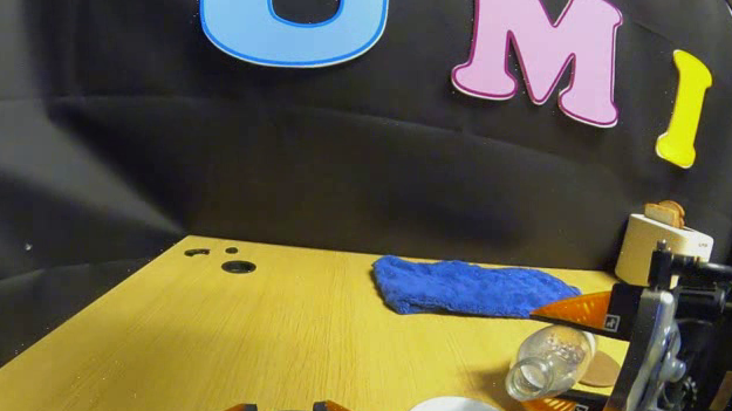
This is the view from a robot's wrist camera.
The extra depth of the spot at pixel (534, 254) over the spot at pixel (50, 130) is twenty-two centimetres.
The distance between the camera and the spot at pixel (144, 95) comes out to fifty-two centimetres.
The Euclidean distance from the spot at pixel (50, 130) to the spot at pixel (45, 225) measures twenty centimetres.
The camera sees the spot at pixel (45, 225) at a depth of forty-nine centimetres.
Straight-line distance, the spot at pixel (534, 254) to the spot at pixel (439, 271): twenty-six centimetres.
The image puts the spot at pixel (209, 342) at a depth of thirty-two centimetres.
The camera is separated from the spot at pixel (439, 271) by fifty-seven centimetres.
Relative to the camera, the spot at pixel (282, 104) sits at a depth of fifty-five centimetres.
